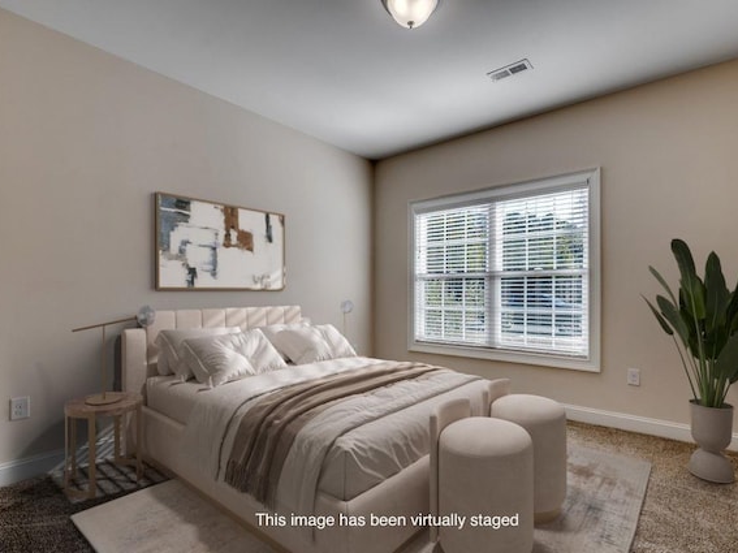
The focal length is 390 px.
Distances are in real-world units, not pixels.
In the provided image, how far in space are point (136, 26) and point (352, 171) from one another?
264 cm

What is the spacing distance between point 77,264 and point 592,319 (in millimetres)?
4059

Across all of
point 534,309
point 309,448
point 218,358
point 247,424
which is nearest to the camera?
point 309,448

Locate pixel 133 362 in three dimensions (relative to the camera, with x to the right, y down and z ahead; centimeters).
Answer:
(-166, 61, 286)

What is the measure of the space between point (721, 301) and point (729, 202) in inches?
39.6

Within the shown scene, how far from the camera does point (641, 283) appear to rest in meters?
3.20

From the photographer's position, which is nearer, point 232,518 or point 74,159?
point 232,518

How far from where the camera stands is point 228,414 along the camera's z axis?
7.14 ft

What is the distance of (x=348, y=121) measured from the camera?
401 centimetres

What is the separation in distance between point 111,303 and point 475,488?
2.75 metres

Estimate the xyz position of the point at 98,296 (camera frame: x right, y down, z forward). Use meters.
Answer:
(-1.91, 0.14, 2.88)

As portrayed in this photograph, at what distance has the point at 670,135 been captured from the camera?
3063 millimetres

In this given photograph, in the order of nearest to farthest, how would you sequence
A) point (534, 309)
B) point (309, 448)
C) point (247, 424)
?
point (309, 448), point (247, 424), point (534, 309)

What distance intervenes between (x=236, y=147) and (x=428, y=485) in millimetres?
3237

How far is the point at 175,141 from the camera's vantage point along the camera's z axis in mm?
3301

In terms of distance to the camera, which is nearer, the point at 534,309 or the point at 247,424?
the point at 247,424

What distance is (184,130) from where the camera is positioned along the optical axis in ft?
11.0

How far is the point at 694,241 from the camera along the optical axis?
9.74 ft

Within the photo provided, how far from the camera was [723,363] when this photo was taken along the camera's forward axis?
2.26 meters

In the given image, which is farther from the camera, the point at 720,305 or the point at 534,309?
the point at 534,309

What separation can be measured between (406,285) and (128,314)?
290 cm

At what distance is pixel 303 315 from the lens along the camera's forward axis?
432 centimetres

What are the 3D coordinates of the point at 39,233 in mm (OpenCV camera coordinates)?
(-2114, -276, 2638)
